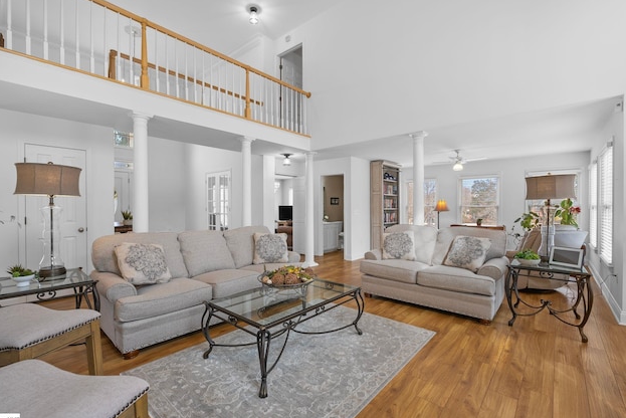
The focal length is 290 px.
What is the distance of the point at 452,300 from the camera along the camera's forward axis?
331cm

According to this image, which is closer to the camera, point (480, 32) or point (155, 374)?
point (155, 374)

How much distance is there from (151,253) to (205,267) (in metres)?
0.68

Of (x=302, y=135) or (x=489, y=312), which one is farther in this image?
(x=302, y=135)

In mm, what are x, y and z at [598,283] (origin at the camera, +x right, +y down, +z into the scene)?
(4372, 1147, 4463)

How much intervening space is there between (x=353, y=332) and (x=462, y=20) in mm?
4359

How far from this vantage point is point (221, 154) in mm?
7263

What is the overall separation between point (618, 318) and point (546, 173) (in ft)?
15.5

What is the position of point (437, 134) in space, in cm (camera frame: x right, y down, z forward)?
(205, -123, 478)

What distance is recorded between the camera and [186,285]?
2.83m

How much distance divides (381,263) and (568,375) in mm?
2069

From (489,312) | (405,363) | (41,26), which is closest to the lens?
(405,363)

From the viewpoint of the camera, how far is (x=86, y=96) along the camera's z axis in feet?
10.6

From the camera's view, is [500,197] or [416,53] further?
[500,197]

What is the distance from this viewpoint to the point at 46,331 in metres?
1.60

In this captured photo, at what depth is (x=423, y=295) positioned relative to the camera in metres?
3.53

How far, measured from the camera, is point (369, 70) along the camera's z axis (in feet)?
16.6

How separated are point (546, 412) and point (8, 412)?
2616mm

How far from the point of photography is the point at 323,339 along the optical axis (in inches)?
107

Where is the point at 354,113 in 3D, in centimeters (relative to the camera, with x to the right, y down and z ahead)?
(75, -174, 527)

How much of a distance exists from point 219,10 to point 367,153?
404cm

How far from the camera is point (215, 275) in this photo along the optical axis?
3230 millimetres

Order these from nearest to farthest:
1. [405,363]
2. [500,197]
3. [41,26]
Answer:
[405,363]
[41,26]
[500,197]
